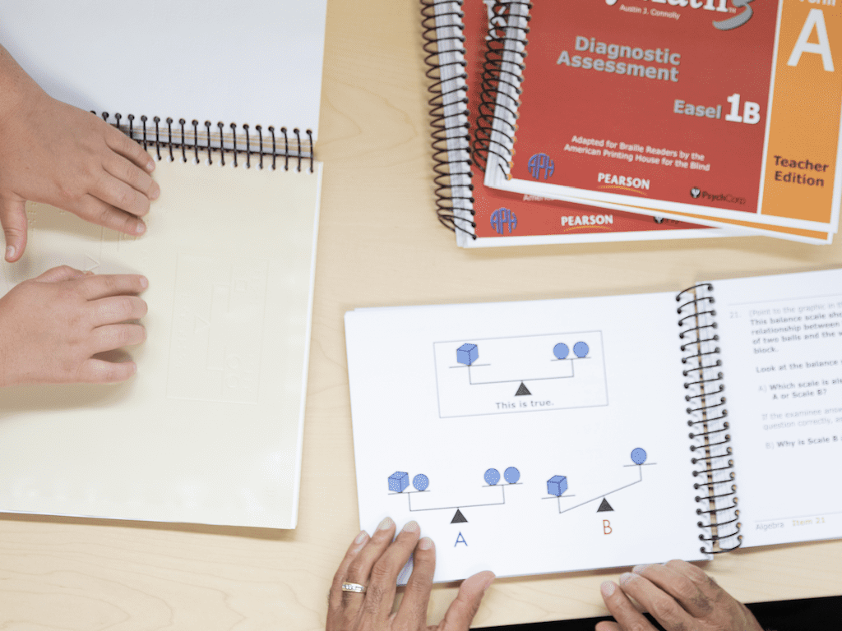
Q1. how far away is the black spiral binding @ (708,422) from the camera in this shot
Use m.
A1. 0.702

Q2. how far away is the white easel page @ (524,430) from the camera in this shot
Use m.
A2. 0.692

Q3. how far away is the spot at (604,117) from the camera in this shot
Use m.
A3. 0.687

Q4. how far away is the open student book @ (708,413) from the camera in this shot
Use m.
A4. 0.703

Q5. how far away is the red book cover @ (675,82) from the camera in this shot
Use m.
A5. 0.689

